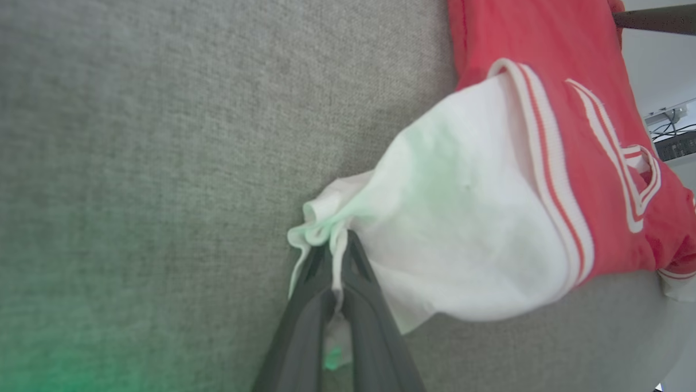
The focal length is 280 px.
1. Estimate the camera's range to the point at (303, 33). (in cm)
8.3 centimeters.
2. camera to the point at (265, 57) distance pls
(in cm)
7.6 centimeters.
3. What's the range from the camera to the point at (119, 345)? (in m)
0.057 meters.
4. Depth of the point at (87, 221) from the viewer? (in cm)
5.5 centimeters.
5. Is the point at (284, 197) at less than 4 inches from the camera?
Yep.
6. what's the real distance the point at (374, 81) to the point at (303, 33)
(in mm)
27 millimeters.
